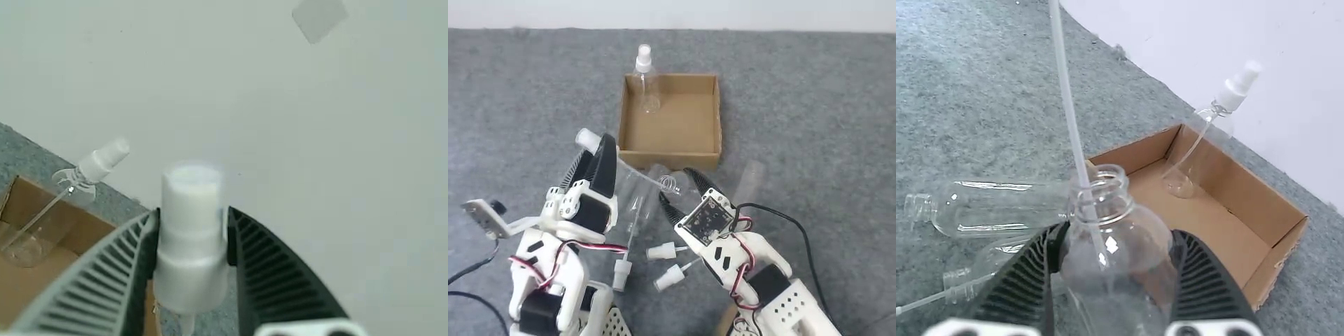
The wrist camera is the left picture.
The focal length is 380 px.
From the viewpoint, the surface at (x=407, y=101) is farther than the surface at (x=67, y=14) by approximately 17.4 centimetres.
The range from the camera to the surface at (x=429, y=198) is 74.6 centimetres.
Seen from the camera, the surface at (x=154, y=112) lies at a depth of 51.4 centimetres.
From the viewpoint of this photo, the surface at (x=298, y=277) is 9.4 centimetres away.
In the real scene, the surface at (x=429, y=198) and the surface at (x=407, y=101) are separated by 24.6 centimetres, point to point.
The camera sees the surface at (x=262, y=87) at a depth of 52.8 centimetres.
